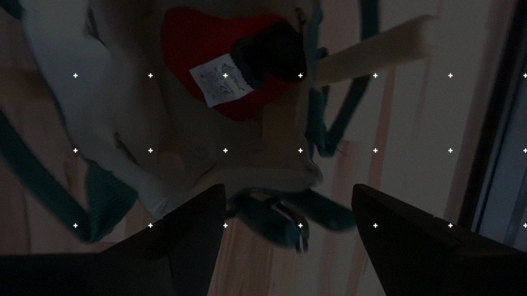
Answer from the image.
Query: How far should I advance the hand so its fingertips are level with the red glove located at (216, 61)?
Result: about 47 mm
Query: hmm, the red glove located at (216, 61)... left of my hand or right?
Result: left
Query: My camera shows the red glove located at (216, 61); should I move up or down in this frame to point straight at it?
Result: up
